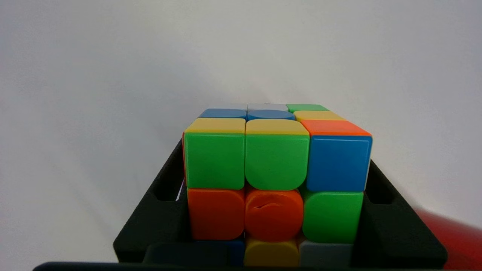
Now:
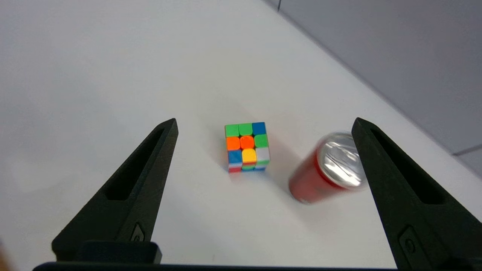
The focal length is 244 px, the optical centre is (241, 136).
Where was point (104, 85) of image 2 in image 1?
out of view
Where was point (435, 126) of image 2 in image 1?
out of view
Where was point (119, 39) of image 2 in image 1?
out of view
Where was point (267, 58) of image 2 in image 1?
out of view
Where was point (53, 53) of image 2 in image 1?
out of view
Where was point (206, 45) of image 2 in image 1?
out of view
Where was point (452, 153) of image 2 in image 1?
out of view
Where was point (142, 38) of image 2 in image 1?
out of view
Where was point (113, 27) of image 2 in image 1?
out of view
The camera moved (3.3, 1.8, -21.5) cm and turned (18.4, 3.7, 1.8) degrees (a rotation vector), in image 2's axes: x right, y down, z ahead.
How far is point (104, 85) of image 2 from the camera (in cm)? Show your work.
In image 1: out of view, so can't triangulate
Depth ≈ 43.8 cm
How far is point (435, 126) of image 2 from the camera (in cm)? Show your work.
In image 1: out of view, so can't triangulate
Depth ≈ 44.0 cm
